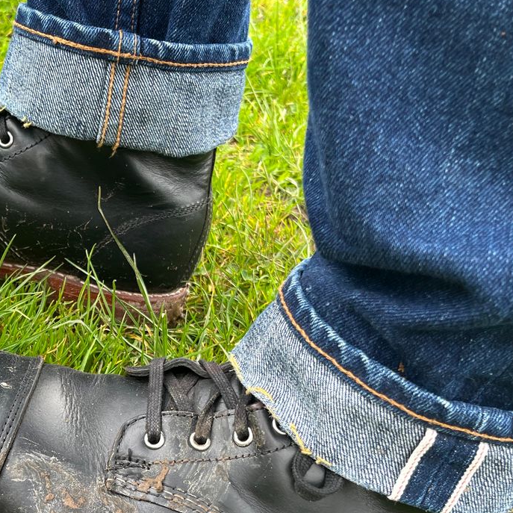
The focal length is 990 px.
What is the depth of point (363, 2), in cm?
34.8
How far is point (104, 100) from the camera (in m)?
0.52
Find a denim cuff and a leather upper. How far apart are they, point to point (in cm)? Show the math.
Denim cuff: at (121, 86), depth ≈ 51.4 cm
Leather upper: at (192, 493), depth ≈ 45.2 cm
Gap across the image ≈ 20.4 cm
Depth gap = 51.4 - 45.2 = 6.2 cm
Distance = √(gap across the image² + depth gap²) = √(20.4² + 6.2²) = 21.3 cm
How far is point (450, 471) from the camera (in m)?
0.41
